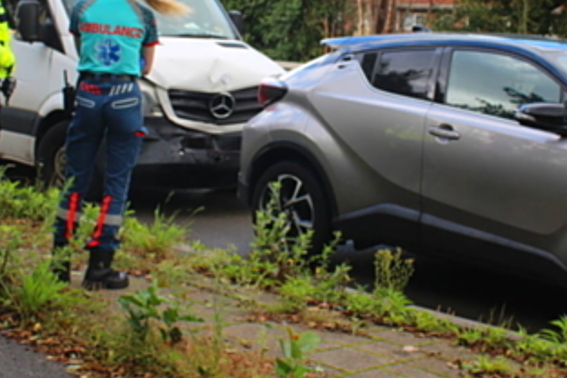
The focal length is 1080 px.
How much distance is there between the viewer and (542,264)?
20.2 feet

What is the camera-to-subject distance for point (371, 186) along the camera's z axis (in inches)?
278

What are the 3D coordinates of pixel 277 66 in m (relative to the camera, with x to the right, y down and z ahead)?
(-0.06, -1.15, 10.09)

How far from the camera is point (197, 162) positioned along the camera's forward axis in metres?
8.98

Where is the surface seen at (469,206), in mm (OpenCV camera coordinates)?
(1122, 102, 6505)

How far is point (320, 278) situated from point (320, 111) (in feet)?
4.57

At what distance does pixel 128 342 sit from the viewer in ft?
16.1

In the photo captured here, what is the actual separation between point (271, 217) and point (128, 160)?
57.9 inches

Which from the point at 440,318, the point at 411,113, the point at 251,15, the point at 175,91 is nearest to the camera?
the point at 440,318

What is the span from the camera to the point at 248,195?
26.2 feet

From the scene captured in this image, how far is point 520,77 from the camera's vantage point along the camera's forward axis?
6596 mm

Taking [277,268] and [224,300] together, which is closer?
[224,300]

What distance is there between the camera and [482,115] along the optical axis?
6625 mm

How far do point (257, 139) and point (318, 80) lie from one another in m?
0.63

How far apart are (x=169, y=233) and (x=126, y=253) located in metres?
0.51

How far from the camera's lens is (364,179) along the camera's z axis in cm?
712

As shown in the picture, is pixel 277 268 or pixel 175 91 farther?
pixel 175 91

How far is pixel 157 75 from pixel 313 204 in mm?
2223

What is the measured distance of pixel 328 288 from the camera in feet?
20.3

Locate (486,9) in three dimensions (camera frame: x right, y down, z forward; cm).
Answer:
(549, -485, 2894)

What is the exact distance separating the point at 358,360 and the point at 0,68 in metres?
2.83

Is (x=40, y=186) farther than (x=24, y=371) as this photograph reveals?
Yes

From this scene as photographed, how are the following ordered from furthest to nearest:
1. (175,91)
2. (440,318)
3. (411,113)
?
1. (175,91)
2. (411,113)
3. (440,318)
